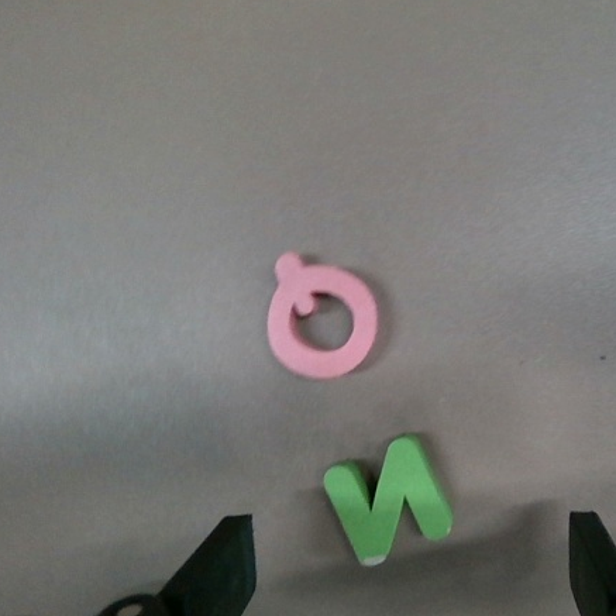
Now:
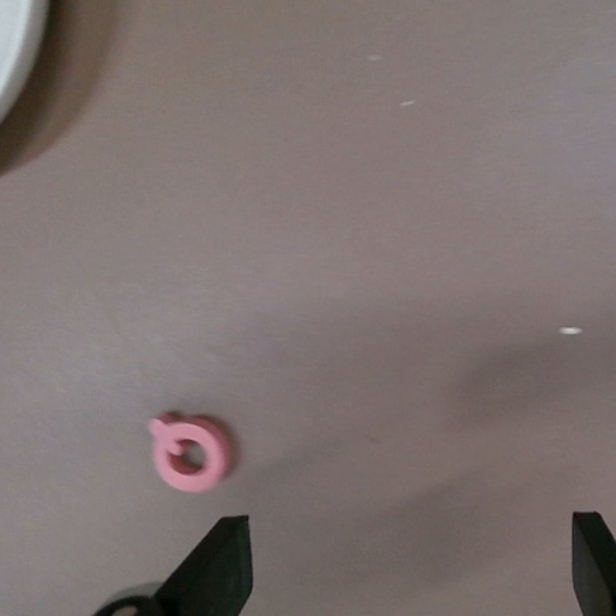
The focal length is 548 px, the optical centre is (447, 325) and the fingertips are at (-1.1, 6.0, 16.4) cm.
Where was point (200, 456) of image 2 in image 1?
[332, 328]
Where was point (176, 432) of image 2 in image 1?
[316, 280]
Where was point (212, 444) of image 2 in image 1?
[362, 309]
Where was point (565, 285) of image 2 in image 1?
out of view
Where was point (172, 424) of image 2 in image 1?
[312, 267]
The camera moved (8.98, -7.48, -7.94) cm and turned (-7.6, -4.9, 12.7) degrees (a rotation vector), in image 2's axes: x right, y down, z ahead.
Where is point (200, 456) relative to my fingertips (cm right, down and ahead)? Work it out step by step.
Same point in image 1: (332, 328)
Lens distortion: small
Corrected for the turn = (332, 328) rotated by (7.6, 4.9, -12.7) degrees = (375, 276)
Disparity in y = 276 − 456 = -180 px
Pixels from centre = 276 − 325 = -49 px
Depth = (focal length × move down − pixels from centre × move ahead) ÷ disparity = (548 × (-7.48) − (-49) × (-7.94)) ÷ (-180) = (-4099.04 − 389.06) ÷ (-180) = -4488.1 ÷ (-180) = 24.9 cm
Right of the camera ≈ -11.4 cm
Down from the camera ≈ 6.0 cm
From the fingertips = (right, down, depth) − fingertips = (-11.4, 6.0, 24.9) − (-1.1, 6.0, 16.4) = (-10.3, 0.0, 8.5) cm
Would closing now pinch that exact spot? no
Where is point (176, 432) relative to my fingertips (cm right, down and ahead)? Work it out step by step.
Same point in image 1: (316, 280)
Lens distortion: small
Corrected for the turn = (316, 280) rotated by (7.6, 4.9, -12.7) degrees = (348, 233)
Disparity in y = 233 − 432 = -199 px
Pixels from centre = 233 − 325 = -92 px
Depth = (focal length × move down − pixels from centre × move ahead) ÷ disparity = (548 × (-7.48) − (-92) × (-7.94)) ÷ (-199) = (-4099.04 − 730.48) ÷ (-199) = -4829.52 ÷ (-199) = 24.3 cm
Right of the camera = (x − centre x) × depth ÷ focal length = (176 − 447) × 24.3 ÷ 548 = -12.0 cm
Down from the camera = (y − centre y) × depth ÷ focal length = (432 − 325) × 24.3 ÷ 548 = 4.7 cm
From the fingertips = (right, down, depth) − fingertips = (-12.0, 4.7, 24.3) − (-1.1, 6.0, 16.4) = (-10.9, -1.3, 7.9) cm
Would closing now pinch that exact spot? no
